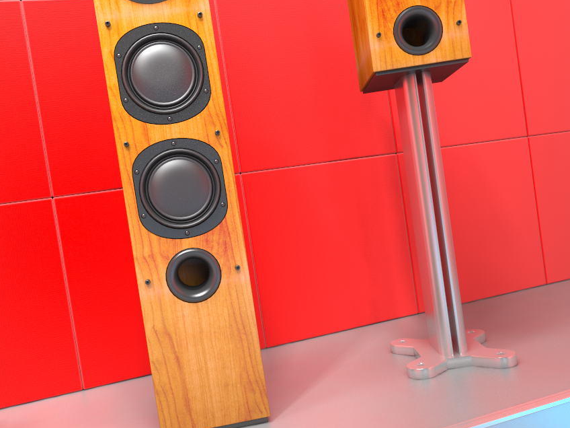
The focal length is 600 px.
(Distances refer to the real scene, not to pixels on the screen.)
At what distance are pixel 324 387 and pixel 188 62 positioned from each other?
722mm

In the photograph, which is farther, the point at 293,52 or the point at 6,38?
the point at 293,52

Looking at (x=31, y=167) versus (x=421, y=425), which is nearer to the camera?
(x=421, y=425)

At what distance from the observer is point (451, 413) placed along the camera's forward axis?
1039 millimetres

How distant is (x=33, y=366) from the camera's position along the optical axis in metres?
1.48

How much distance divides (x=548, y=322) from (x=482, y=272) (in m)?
0.40

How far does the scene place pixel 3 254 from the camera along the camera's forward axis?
1.46 metres

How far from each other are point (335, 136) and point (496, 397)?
92 centimetres

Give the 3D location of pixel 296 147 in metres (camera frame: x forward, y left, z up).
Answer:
(1.73, -0.03, 0.19)

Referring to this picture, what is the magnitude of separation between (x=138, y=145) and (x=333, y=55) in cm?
88

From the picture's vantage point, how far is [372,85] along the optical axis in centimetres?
136

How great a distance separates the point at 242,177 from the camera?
1.67 m

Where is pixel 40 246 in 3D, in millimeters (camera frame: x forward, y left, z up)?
(1489, 615, -82)

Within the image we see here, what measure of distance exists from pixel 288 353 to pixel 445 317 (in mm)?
479

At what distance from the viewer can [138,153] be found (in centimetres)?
107

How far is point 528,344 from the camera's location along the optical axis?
1373mm

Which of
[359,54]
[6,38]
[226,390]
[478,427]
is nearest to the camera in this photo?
[478,427]

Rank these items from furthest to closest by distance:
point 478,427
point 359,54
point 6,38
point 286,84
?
point 286,84 → point 6,38 → point 359,54 → point 478,427

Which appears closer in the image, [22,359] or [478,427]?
[478,427]

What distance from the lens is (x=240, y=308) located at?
110 centimetres

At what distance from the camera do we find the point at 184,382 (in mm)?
1085

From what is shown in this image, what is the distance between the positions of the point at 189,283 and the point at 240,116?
1.85 feet

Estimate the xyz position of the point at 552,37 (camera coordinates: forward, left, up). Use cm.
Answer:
(205, -90, 60)
